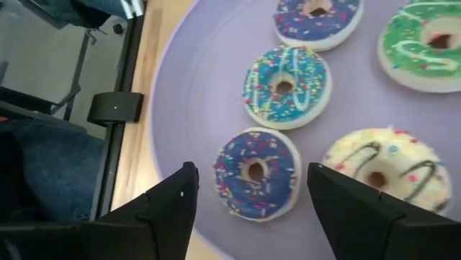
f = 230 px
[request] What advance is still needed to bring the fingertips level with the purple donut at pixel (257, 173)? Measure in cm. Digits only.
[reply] 0.8
